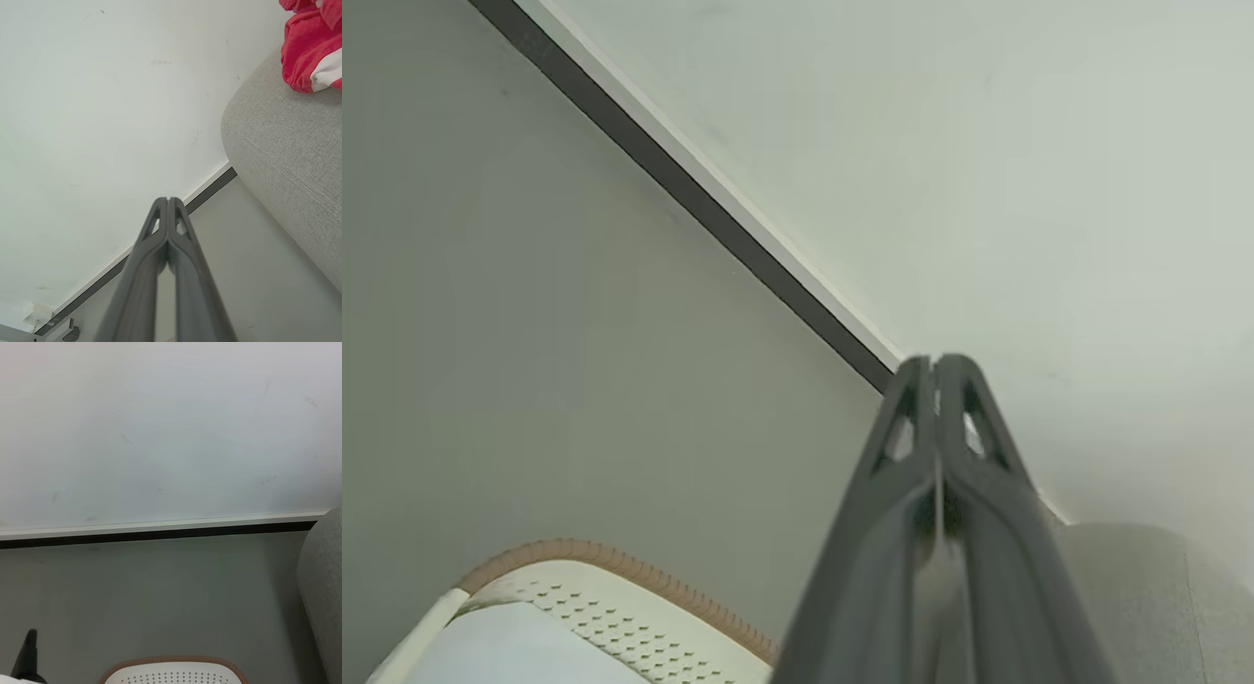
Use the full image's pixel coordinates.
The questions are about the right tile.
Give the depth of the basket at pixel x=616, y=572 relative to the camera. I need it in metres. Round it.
0.40
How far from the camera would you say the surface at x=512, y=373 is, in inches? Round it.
22
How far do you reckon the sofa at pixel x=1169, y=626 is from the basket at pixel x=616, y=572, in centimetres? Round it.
46
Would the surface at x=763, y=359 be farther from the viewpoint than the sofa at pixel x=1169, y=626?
Yes.
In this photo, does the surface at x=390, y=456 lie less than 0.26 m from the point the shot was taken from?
No.
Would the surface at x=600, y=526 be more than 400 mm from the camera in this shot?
Yes.
